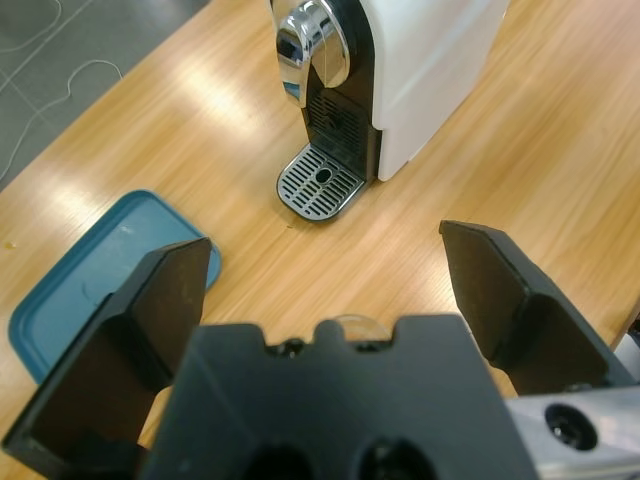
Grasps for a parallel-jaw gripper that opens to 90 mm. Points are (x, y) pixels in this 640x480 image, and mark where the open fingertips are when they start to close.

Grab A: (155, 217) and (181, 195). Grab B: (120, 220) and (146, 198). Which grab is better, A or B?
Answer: A

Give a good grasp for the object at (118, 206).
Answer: [[41, 267], [81, 274]]

